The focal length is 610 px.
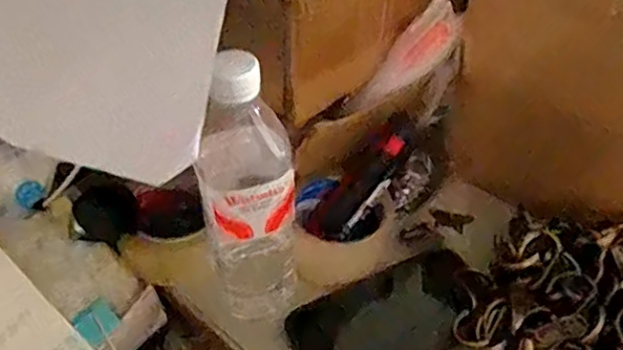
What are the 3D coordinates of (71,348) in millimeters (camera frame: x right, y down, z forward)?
(-180, 130, 460)

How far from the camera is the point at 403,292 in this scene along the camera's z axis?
0.627 metres

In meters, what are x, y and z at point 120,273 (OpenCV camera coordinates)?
(-0.157, 0.081, 0.504)

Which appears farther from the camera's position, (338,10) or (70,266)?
(70,266)

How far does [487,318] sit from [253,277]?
18.2 cm

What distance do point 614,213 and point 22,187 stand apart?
1.670ft

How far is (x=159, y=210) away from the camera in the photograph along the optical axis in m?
0.530

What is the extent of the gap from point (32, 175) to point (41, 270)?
0.109 m

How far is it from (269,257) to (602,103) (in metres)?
0.288

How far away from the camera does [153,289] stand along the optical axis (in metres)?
0.516

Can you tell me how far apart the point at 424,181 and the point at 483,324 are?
0.152 meters

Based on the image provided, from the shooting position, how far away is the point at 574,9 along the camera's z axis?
46.0 centimetres

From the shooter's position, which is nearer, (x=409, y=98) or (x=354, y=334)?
(x=409, y=98)

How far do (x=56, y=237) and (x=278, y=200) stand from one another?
0.722 feet

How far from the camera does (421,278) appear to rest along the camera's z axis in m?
0.630

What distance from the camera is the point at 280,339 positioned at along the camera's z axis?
18.68 inches

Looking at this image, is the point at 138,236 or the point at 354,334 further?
the point at 354,334

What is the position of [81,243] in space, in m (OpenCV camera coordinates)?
(-0.191, 0.057, 0.508)

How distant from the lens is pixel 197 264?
50.3cm

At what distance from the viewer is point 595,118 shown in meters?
0.485

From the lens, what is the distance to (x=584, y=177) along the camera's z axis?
505 mm

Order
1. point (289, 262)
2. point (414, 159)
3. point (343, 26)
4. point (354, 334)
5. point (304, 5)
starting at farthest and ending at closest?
point (354, 334) → point (414, 159) → point (289, 262) → point (343, 26) → point (304, 5)

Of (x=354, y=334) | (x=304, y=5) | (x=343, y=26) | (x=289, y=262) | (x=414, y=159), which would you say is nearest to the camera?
(x=304, y=5)
